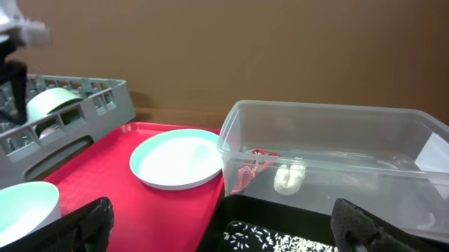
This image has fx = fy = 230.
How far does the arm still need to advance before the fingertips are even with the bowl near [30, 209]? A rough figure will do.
Roughly 16 cm.
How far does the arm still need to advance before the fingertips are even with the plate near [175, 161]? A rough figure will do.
Roughly 30 cm.
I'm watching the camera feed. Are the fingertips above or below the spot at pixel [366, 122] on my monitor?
Below.
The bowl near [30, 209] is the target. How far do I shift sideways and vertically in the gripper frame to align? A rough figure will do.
Left: 27 cm and down: 17 cm.
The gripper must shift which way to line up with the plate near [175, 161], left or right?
Left.
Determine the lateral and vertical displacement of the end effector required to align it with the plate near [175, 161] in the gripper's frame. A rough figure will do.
Left: 9 cm and down: 17 cm.
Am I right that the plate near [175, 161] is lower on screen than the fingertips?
No.
